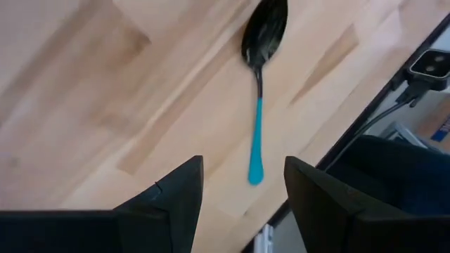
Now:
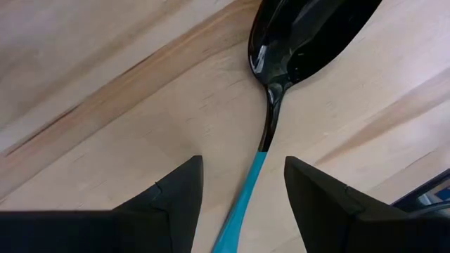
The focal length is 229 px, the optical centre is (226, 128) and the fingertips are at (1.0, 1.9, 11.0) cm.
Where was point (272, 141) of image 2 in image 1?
[263, 93]
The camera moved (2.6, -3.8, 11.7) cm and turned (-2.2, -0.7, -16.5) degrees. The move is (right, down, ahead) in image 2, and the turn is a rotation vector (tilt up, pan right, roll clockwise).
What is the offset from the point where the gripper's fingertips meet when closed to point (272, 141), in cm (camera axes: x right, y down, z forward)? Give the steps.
Same point in image 1: (263, 93)
Lens distortion: small
Without the rotation = (263, 93) rotated by (2.2, 0.7, 16.5) degrees = (276, 96)
Shift in y = 96 - 141 = -45 px
Pixels from centre = 96 - 128 = -32 px
Depth = (focal length · move down - pixels from centre · move ahead) / shift = (229 · (-3.8) - (-32) · 11.7) / (-45) = (-870.2 - (-374.4)) / (-45) = -495.8 / (-45) = 11.0 cm
Right of the camera = (x - centre x) · depth / focal length = (272 - 226) · 11.0 / 229 = 2.2 cm
Down from the camera = (y - centre y) · depth / focal length = (141 - 128) · 11.0 / 229 = 0.6 cm
Offset = (right, down, depth) - fingertips = (2.2, 0.6, 11.0) - (1.0, 1.9, 11.0) = (1.2, -1.3, 0.0) cm
Would closing now pinch that exact spot? maybe
